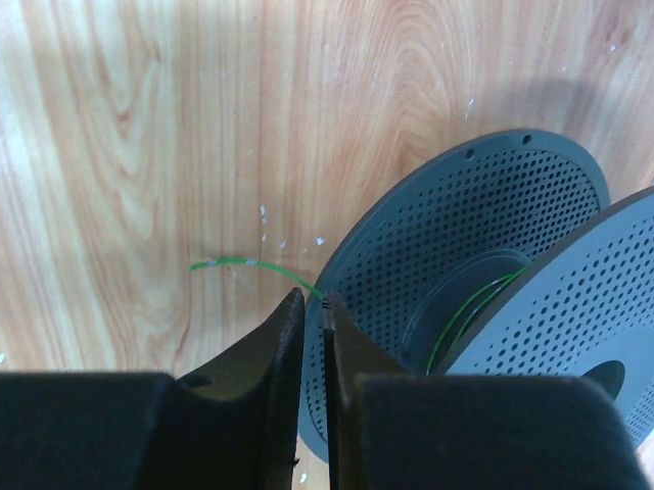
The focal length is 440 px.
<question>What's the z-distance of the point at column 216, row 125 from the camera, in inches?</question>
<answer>Somewhere near 4.9 in.</answer>
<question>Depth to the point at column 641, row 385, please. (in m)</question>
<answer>0.184 m or so.</answer>
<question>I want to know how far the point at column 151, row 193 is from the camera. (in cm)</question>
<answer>Depth: 12.5 cm.</answer>
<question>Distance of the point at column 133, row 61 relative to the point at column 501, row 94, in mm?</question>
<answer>Approximately 130 mm.</answer>
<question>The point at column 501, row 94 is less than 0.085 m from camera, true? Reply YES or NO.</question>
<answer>NO</answer>
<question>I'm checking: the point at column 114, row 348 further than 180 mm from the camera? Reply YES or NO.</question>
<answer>NO</answer>
